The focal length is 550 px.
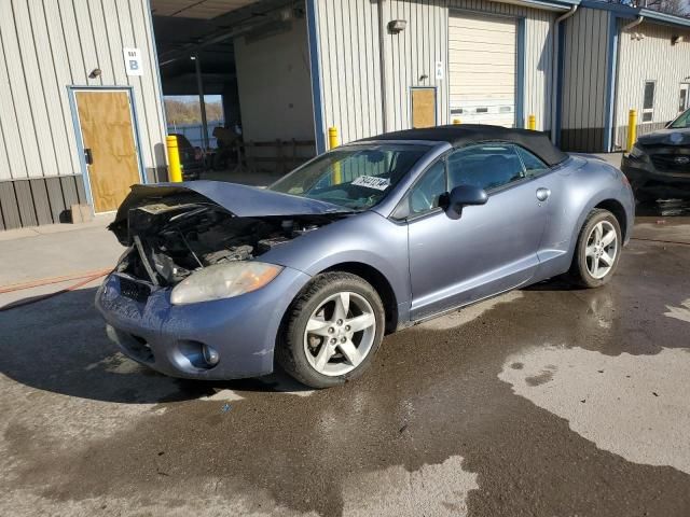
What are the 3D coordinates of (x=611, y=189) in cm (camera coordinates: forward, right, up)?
(482, 233, 61)

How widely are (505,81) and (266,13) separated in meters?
7.47

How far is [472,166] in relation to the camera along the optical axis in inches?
158

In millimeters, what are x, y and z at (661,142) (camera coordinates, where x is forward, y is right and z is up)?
(8070, 4627, 1695)

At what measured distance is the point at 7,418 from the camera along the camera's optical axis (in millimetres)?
3191

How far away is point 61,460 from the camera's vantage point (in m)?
2.76

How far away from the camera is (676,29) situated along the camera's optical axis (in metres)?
20.2

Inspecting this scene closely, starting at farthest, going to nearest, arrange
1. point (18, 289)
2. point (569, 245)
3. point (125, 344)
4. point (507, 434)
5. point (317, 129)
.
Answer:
point (317, 129) > point (18, 289) > point (569, 245) > point (125, 344) > point (507, 434)

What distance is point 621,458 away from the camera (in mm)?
2535

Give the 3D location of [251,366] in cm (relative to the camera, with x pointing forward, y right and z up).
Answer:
(301, -51, -59)

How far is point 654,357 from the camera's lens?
11.6 ft

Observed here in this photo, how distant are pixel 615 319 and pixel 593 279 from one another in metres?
0.67

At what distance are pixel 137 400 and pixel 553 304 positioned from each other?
10.7 ft

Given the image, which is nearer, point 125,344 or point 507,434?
point 507,434

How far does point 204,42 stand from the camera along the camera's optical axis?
18.9 metres

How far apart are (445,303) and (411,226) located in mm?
595

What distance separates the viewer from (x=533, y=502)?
2277 millimetres

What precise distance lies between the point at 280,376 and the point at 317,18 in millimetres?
10261

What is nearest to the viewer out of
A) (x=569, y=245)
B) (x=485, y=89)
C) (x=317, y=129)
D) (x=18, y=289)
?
(x=569, y=245)

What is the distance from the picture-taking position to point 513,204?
405 centimetres

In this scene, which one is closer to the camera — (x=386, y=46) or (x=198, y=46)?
(x=386, y=46)

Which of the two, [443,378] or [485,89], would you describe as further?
[485,89]

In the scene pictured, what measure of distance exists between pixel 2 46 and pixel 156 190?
7.18m
